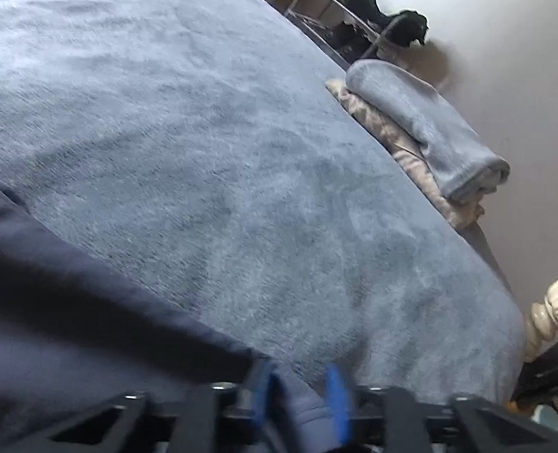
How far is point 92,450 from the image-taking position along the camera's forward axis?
0.063 m

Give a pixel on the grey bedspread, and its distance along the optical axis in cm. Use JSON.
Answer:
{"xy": [190, 125], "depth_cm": 27.8}

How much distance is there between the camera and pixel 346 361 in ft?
0.687

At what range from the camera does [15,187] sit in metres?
0.171

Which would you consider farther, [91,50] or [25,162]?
[91,50]

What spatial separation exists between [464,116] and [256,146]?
136.8 centimetres

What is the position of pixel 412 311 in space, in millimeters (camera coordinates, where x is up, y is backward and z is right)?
(-60, -269, 96)

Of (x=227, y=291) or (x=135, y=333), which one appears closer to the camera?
(x=135, y=333)

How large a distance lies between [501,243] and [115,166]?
1.542 meters

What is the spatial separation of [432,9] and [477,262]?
4.554 feet

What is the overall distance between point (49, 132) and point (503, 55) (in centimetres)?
153.1

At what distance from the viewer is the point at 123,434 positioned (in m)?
0.070

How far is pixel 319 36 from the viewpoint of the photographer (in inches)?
56.57

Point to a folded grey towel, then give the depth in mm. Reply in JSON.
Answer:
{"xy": [430, 125], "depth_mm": 442}

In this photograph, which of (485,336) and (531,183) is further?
(531,183)

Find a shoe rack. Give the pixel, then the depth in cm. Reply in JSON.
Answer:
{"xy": [350, 20], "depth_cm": 141.7}

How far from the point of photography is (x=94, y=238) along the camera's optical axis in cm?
17.8

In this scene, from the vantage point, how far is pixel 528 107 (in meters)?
1.217

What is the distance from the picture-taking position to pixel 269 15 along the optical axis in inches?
25.13

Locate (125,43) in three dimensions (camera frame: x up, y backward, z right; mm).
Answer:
(172, -319, -141)
